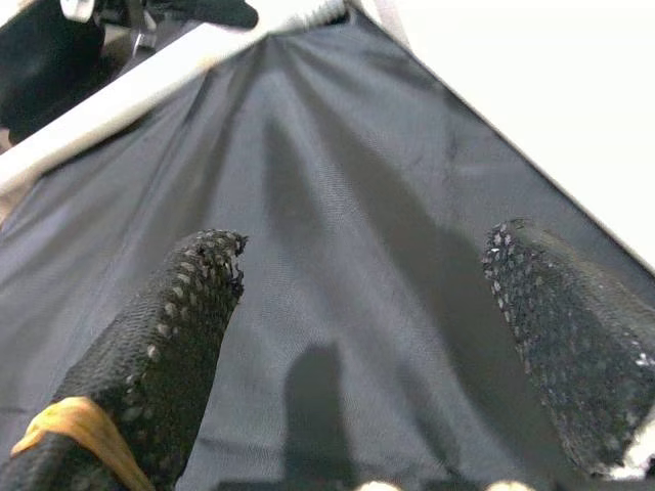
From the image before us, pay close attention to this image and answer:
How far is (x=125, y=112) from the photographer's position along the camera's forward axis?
33.0 cm

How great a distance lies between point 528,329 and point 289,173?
0.14 metres

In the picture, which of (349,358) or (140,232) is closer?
(349,358)

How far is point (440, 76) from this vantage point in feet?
0.71

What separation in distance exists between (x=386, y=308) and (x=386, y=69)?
147 millimetres

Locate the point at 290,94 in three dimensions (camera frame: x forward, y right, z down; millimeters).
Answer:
(256, -23, -91)

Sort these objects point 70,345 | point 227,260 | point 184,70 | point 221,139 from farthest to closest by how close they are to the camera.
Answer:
1. point 184,70
2. point 221,139
3. point 70,345
4. point 227,260

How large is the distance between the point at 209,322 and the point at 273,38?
0.31 m

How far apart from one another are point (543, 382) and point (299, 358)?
8.6 centimetres

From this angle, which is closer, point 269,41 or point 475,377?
point 475,377

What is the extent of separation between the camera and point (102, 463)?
0.05 metres

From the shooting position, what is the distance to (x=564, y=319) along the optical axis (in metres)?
0.07

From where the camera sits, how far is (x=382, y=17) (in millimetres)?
271

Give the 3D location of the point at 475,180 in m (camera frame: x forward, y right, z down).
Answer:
(0.168, 0.060, -0.025)

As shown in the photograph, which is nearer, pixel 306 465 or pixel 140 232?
pixel 306 465

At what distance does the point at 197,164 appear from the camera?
0.24 m

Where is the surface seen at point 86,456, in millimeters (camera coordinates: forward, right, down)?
(52, -30, 27)

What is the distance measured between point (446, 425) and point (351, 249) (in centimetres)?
7.2

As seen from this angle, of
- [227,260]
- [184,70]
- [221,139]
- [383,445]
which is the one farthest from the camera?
[184,70]

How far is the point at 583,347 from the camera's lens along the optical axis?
0.07m

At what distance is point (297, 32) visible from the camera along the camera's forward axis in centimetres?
32.0

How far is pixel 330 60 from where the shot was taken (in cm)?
26.5

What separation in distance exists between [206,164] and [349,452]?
0.584 ft
